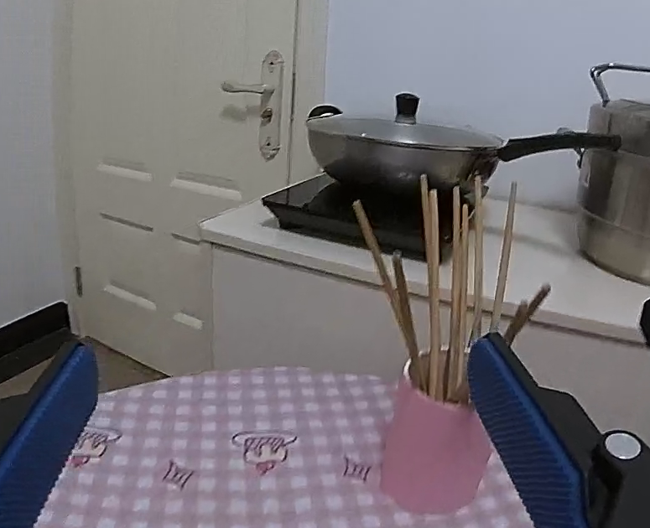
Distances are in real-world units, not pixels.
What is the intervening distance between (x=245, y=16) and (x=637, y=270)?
3.278ft

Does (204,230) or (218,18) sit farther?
(218,18)

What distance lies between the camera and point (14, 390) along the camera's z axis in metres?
1.424

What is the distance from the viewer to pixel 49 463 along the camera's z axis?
85mm

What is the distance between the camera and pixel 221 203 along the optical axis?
1326 millimetres

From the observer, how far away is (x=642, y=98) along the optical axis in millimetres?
821

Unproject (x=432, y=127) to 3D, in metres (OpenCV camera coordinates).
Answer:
(0.190, -0.234, 0.873)

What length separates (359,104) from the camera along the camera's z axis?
108.2 centimetres

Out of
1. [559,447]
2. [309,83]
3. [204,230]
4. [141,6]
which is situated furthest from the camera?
[141,6]

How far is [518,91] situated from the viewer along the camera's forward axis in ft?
3.047

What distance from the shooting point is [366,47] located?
1030mm

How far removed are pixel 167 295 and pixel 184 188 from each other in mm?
357

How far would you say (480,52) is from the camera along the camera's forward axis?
0.935 m

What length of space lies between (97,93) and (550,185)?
1.279 metres

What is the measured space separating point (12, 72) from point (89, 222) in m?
0.564

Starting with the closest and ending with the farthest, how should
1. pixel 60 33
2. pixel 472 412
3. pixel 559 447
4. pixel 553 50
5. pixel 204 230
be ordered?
pixel 559 447 < pixel 472 412 < pixel 204 230 < pixel 553 50 < pixel 60 33

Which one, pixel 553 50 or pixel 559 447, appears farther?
pixel 553 50

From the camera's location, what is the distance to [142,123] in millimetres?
1367

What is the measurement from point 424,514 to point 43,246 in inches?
66.27

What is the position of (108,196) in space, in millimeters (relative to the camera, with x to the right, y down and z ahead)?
(-674, -202, 1513)

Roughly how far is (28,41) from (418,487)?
1668mm

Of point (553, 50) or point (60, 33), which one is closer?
point (553, 50)

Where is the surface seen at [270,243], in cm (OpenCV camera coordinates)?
(-7.3, -2.8, 69.5)
